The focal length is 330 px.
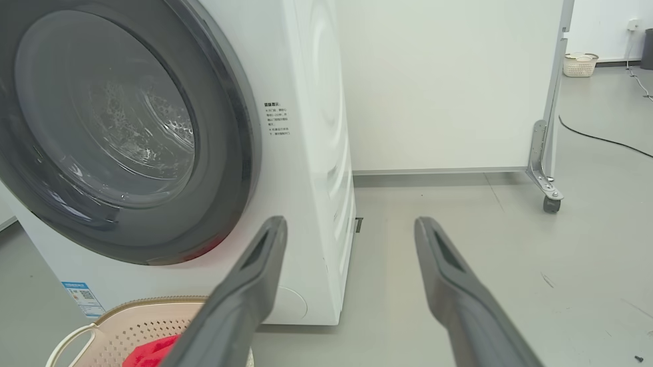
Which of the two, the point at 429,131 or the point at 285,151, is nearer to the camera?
the point at 285,151

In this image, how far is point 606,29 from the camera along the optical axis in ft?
9.041

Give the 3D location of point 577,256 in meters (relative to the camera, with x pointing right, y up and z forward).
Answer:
(0.597, -0.174, 0.749)

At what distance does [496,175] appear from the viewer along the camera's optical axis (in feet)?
3.833

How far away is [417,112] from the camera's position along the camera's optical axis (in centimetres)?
105.2

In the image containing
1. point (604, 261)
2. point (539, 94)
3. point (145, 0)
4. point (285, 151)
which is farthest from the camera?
point (539, 94)

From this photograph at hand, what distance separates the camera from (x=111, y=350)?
0.575 m

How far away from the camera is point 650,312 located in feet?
1.923

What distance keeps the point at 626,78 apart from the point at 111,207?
126.77 inches

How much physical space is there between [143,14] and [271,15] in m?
0.139

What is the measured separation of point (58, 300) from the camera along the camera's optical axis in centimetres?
85.3

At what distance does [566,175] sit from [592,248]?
1.413ft

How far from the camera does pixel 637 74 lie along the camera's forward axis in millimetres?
2426

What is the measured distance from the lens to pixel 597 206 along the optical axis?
0.917 m

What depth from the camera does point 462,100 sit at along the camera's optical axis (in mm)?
1010

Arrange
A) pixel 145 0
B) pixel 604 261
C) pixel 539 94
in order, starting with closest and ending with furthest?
pixel 145 0 → pixel 604 261 → pixel 539 94

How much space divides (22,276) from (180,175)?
0.890m

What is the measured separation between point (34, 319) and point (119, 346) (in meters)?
0.415

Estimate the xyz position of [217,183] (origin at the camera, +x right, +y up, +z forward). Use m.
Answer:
(-0.153, 0.000, 0.458)

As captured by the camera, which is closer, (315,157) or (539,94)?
(315,157)

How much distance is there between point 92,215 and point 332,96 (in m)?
0.457

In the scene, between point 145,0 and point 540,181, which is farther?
point 540,181

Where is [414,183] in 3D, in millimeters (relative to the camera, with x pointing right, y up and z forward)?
(317, -2, 1193)
